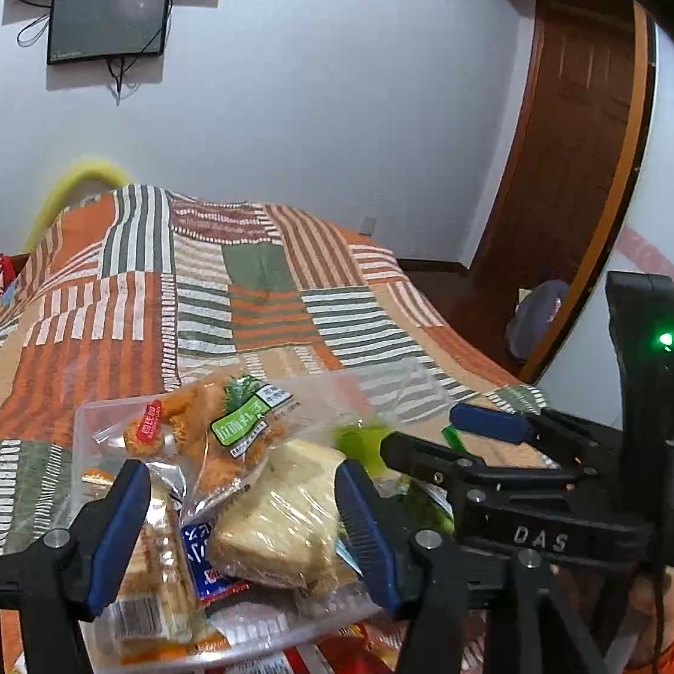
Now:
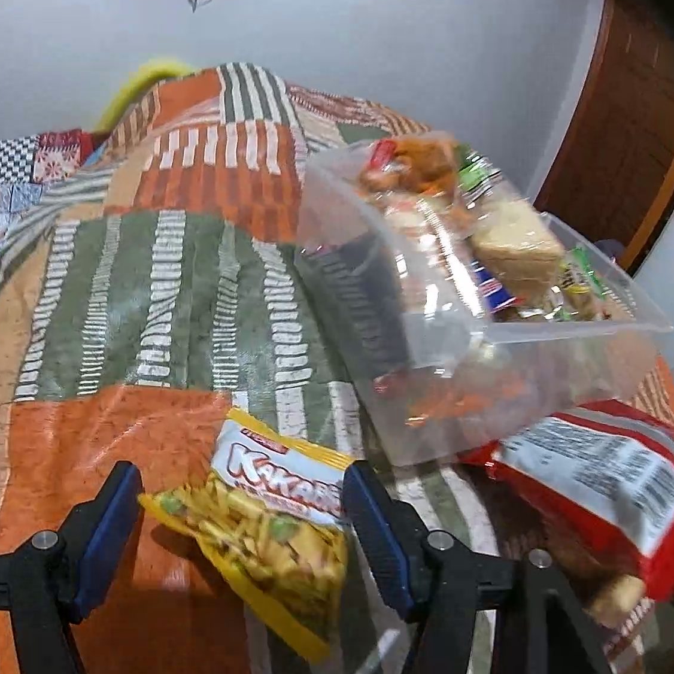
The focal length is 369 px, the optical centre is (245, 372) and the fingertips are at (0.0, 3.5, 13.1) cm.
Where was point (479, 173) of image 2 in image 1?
[253, 411]
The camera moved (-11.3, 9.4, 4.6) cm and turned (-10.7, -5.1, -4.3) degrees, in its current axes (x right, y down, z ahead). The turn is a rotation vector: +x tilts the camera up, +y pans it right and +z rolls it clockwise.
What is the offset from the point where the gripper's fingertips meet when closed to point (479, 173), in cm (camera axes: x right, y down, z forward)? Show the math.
Same point in image 1: (253, 411)
Lens distortion: too large to triangulate
Depth by eye ≈ 14.7 cm
Right of the camera ≈ 12.7 cm
Down from the camera ≈ -10.7 cm
From the fingertips = (right, down, depth) − fingertips = (12.7, -10.7, 14.7) − (0.0, 3.5, 13.1) = (12.7, -14.2, 1.6) cm
Would closing now pinch that exact spot? no
